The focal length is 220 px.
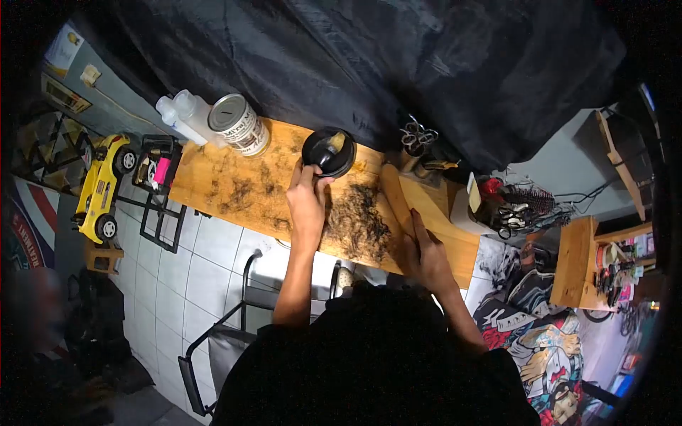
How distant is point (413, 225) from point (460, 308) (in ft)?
0.577

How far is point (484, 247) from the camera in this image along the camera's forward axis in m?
1.224

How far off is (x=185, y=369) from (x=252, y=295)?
0.772 metres

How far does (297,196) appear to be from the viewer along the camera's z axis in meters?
0.344

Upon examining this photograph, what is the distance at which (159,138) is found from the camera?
2.625 ft

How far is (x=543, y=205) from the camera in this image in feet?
1.564

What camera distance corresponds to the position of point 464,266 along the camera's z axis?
1.310 ft

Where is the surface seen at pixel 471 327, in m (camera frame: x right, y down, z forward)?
(0.241, 0.197, 0.300)

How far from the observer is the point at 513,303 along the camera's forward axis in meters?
0.898

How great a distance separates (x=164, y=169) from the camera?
0.779 metres

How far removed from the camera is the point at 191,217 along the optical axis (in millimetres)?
1404

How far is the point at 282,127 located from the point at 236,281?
121.7cm

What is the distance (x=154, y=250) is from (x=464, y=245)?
82.89 inches

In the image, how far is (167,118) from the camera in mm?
335

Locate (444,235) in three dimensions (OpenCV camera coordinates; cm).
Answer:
(22.6, 3.6, 42.0)

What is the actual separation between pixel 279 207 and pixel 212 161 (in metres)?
0.225

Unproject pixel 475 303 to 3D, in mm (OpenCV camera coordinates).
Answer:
(938, 577, 1182)

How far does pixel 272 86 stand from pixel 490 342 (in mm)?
1495
